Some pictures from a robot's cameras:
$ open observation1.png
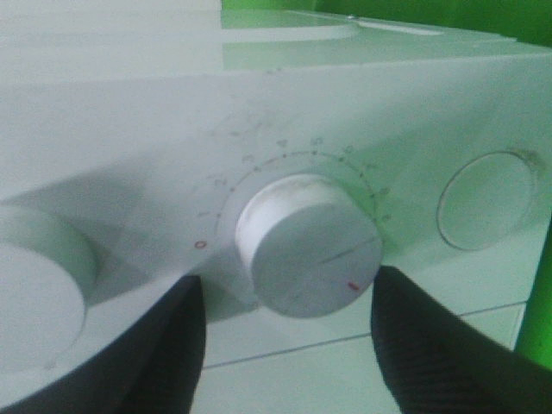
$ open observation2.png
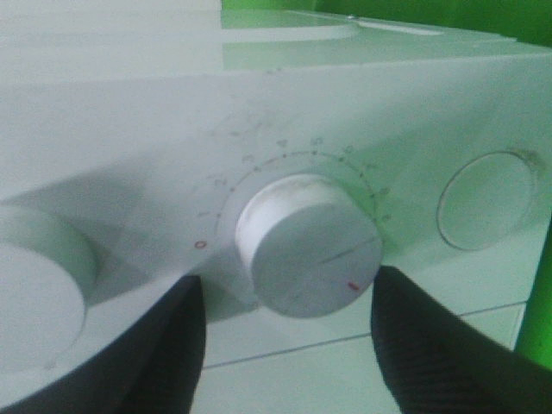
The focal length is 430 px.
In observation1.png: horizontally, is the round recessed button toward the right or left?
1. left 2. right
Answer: 2.
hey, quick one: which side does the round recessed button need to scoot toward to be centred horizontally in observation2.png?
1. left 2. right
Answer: 1.
